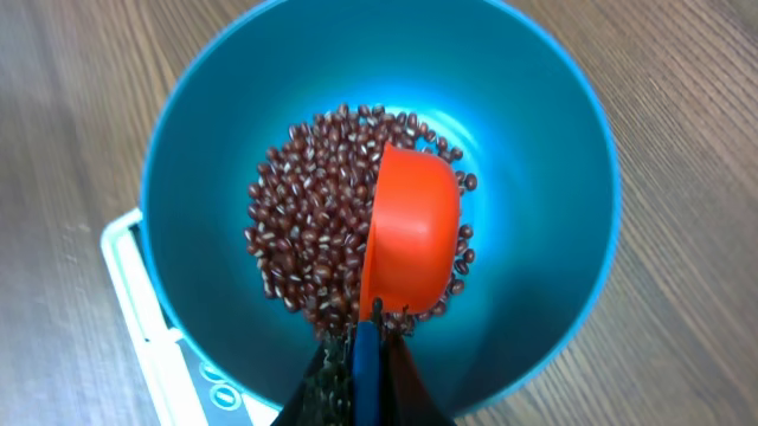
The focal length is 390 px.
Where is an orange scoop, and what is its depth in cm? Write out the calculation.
Pixel: (417, 199)
Opposite edges: (400, 312), (426, 154)
Span in the image = √((426 - 400)² + (312 - 154)²) = 160 px
Actual span ≈ 5.5 cm
Depth = focal length · actual span / span in the image = 390 · 5.5 / 160 = 13.4 cm
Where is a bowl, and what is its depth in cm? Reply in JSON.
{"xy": [451, 59], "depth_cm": 17.7}
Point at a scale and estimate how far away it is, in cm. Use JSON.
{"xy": [196, 398], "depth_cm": 19.9}
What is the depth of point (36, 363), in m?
0.223
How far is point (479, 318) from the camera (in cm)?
16.6
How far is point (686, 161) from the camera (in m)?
0.237
